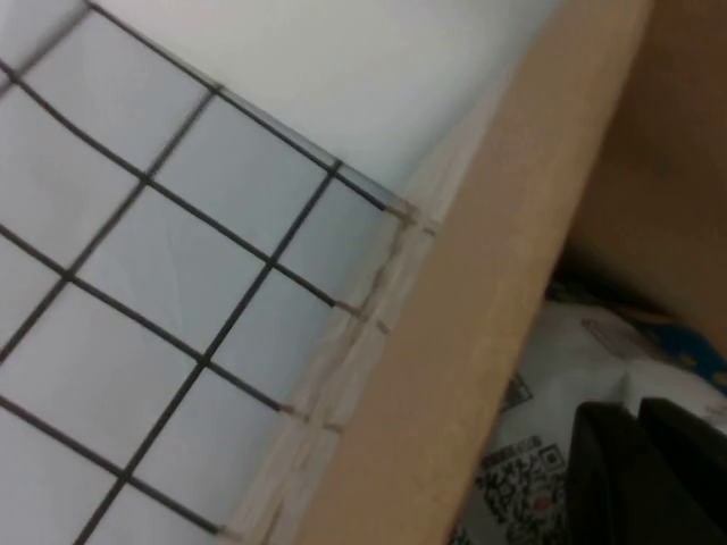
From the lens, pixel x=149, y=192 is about 24.0 centimetres away.
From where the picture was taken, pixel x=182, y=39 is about 24.5 centimetres away.
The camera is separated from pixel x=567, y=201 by 9.3 centimetres.
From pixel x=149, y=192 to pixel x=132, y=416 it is 7.7 centimetres.
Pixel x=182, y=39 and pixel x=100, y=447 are 14.2 centimetres apart.
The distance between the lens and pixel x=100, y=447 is 21.2 centimetres.
